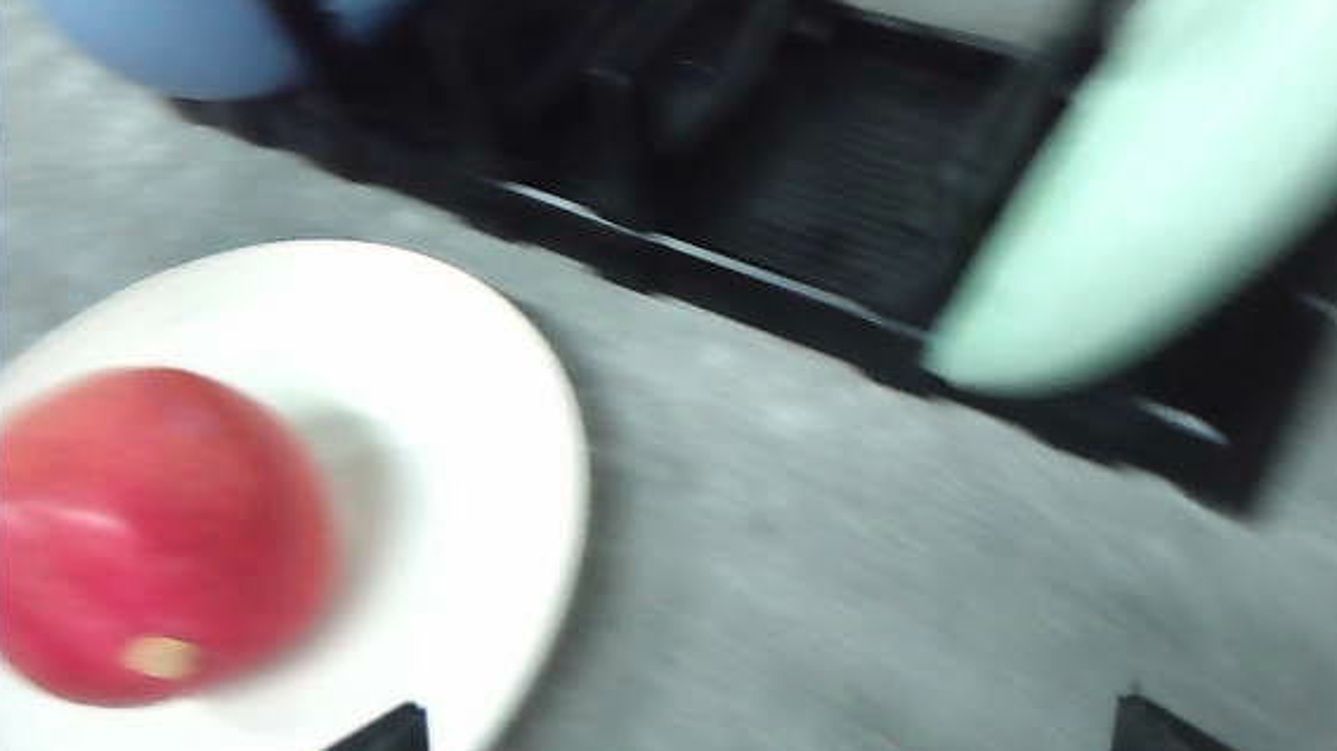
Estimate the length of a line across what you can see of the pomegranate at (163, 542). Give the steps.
Real size ≈ 7.2 cm
Opposite edges: (159, 368), (167, 692)
Apparent size = √((167 - 159)² + (692 - 368)²) = 324 px
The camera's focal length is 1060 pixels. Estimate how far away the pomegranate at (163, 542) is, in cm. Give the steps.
Distance = focal length · real size / apparent size = 1060 · 7.2 / 324 = 23.6 cm
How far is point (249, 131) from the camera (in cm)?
38.1
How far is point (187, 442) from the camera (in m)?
0.234
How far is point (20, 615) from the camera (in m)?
0.216
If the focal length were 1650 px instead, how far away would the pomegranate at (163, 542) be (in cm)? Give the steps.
Distance = focal length · real size / apparent size = 1650 · 7.2 / 324 = 36.7 cm
